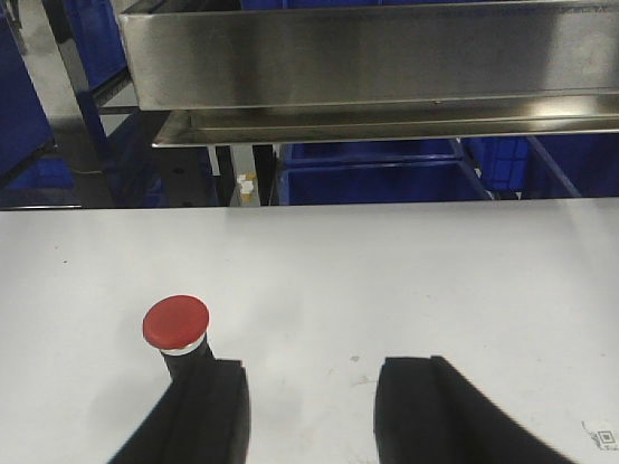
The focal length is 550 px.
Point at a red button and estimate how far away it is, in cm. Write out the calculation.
Location: (177, 321)
Opposite edges: (143, 322), (208, 322)
Span in pixels = 208 - 143 = 65 px
Actual span ≈ 3.9 cm
Depth = focal length · actual span / span in pixels = 550 · 3.9 / 65 = 33.0 cm
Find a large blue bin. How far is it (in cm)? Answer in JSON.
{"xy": [343, 185], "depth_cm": 105.1}
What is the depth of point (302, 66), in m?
0.393
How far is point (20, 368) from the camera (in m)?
0.370
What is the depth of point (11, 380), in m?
0.363
